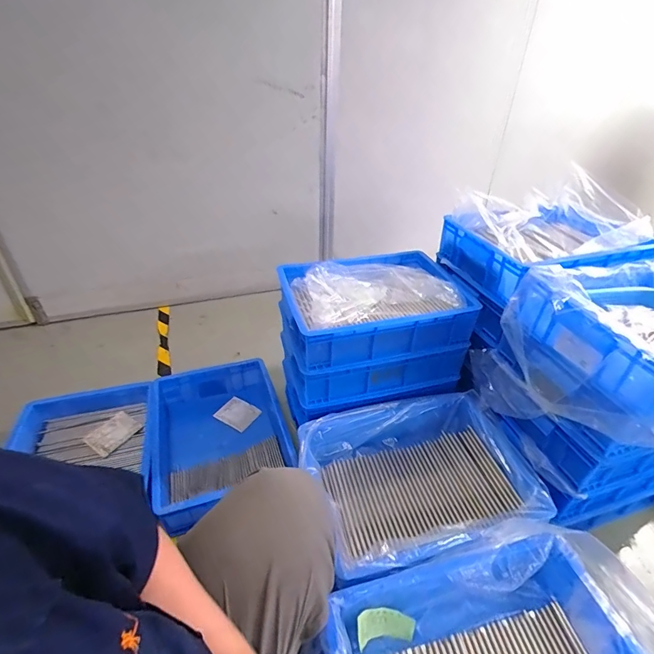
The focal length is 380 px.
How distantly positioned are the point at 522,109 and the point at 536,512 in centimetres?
178.1

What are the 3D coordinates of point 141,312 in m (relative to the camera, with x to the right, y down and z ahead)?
(-0.747, -0.059, 1.534)

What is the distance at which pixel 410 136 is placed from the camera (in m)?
1.796

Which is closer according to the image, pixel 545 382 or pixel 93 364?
pixel 545 382

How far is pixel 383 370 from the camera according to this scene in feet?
2.880

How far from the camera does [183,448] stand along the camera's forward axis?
1042mm

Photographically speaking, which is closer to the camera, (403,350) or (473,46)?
(403,350)

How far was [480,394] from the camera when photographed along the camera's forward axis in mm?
884

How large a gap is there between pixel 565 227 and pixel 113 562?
1202mm

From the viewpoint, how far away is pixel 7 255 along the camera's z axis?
109.3 cm

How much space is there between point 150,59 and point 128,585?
44.9 cm

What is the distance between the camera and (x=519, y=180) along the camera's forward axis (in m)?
2.038

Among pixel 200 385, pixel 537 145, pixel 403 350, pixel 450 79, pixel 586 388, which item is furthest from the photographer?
pixel 537 145

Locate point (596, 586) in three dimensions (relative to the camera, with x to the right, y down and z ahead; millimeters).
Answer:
(411, 396, 581)

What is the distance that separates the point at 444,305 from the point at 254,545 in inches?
24.93

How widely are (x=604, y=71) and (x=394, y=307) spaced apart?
5.745 feet

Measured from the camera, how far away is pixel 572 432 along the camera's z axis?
26.96 inches

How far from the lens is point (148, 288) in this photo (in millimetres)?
1401

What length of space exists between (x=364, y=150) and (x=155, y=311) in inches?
46.93

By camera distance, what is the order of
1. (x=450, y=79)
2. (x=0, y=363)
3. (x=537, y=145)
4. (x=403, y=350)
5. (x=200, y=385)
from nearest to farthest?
(x=403, y=350) → (x=200, y=385) → (x=0, y=363) → (x=450, y=79) → (x=537, y=145)

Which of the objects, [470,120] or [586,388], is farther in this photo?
[470,120]

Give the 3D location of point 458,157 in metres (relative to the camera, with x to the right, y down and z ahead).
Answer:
(0.659, -0.846, 1.905)

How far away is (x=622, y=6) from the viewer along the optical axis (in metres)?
1.513
